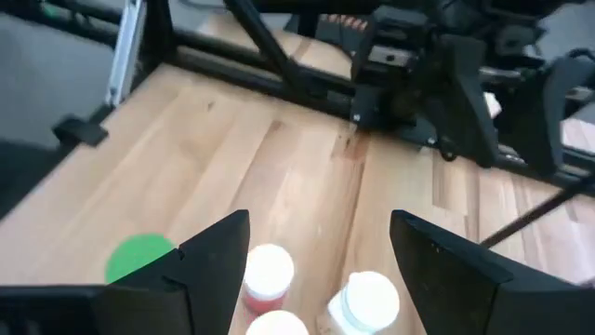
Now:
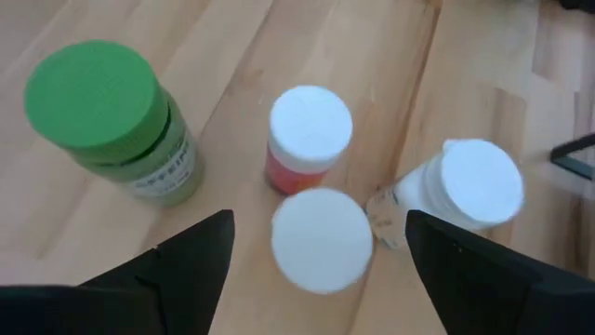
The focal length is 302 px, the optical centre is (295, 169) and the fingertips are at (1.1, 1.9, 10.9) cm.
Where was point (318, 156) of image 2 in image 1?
[273, 292]
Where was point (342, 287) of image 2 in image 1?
out of view
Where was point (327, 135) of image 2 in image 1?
[278, 277]
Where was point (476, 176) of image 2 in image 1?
[369, 299]
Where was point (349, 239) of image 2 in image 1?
out of view
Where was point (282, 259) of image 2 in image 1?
out of view
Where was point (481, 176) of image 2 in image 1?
[372, 298]
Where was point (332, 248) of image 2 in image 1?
out of view
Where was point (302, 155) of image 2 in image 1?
[264, 292]
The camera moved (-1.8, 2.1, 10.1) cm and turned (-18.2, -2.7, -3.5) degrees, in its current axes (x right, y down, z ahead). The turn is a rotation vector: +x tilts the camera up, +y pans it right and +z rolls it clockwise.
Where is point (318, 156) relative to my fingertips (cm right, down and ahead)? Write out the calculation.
Match in image 1: (273, 292)
Lens distortion: small
Without the rotation = (273, 292) rotated by (18.2, 2.7, 3.5) degrees = (284, 189)
Disparity in x = 284 - 318 = -34 px
Pixels from centre = 284 - 295 = -11 px
Depth = (focal length * move right - pixels from centre * move ahead) / disparity = (302 * (-1.8) - (-11) * 10.1) / (-34) = (-543.6 - (-111.1)) / (-34) = -432.5 / (-34) = 12.7 cm
Right of the camera = (x - centre x) * depth / focal length = (318 - 295) * 12.7 / 302 = 1.0 cm
Down from the camera = (y - centre y) * depth / focal length = (156 - 169) * 12.7 / 302 = -0.5 cm
Offset = (right, down, depth) - fingertips = (1.0, -0.5, 12.7) - (1.1, 1.9, 10.9) = (-0.1, -2.4, 1.8) cm
Between the fingers? no
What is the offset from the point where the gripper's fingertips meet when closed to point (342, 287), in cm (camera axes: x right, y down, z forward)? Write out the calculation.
Match in image 1: out of view, so can't triangulate
Estimated depth ≈ 12.6 cm
Right of the camera = (x - centre x) * depth / focal length = (342 - 295) * 12.6 / 302 = 2.0 cm
Down from the camera = (y - centre y) * depth / focal length = (287 - 169) * 12.6 / 302 = 4.9 cm
Offset = (right, down, depth) - fingertips = (2.0, 4.9, 12.6) - (1.1, 1.9, 10.9) = (0.9, 3.0, 1.7) cm
Between the fingers? no
